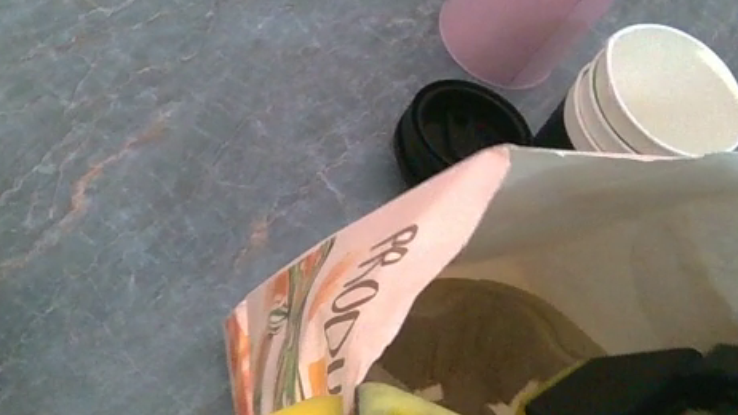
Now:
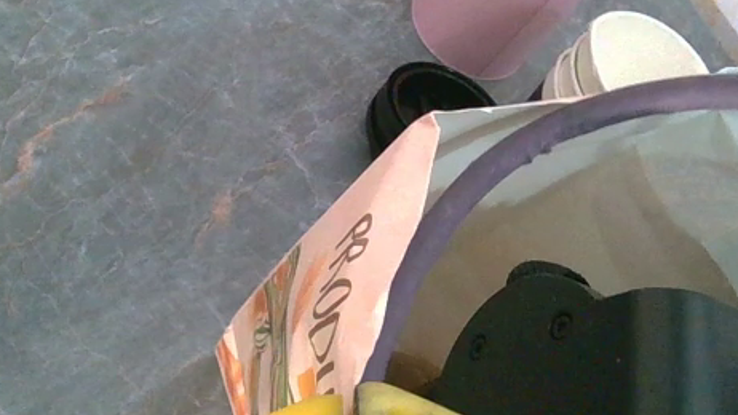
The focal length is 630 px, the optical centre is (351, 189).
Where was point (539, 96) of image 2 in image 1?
[562, 111]
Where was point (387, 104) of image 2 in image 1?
[411, 126]
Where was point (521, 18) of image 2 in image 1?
[545, 30]
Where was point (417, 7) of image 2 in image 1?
[444, 20]
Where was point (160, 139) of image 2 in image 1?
[199, 171]
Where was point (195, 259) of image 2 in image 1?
[235, 283]
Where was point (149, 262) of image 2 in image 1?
[192, 288]
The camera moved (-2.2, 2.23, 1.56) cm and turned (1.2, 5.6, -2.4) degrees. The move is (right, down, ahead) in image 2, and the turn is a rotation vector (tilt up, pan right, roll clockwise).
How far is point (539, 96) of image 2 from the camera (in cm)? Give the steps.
Match in image 1: (562, 111)
Lens distortion: small
Without the rotation = (562, 111) rotated by (-1.2, -5.6, 2.4) degrees = (498, 134)
Parallax in x = 498 - 539 = -41 px
Pixels from centre = 498 - 351 = 147 px
Depth = (focal length × move right - pixels from centre × move ahead) / parallax = (630 × (-2.2) - 147 × 1.56) / (-41) = (-1386 - 229.32) / (-41) = -1615.32 / (-41) = 39.4 cm
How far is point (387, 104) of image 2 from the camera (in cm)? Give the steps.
Match in image 1: (411, 126)
Lens distortion: small
Without the rotation = (411, 126) rotated by (-1.2, -5.6, 2.4) degrees = (351, 141)
Parallax in y = 141 - 104 = 37 px
Pixels from centre = 141 - 189 = -48 px
Depth = (focal length × move down - pixels from centre × move ahead) / parallax = (630 × 2.23 - (-48) × 1.56) / 37 = (1404.9 - (-74.88)) / 37 = 1479.78 / 37 = 40.0 cm
